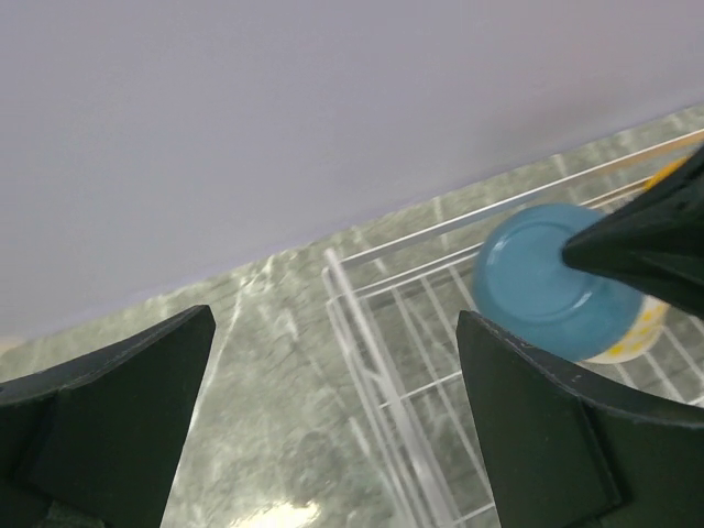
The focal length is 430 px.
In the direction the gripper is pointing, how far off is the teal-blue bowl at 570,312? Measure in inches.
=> I'd say 3.0 inches.
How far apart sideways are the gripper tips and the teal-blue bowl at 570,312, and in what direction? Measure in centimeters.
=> I'd say 15.0 centimeters to the right.
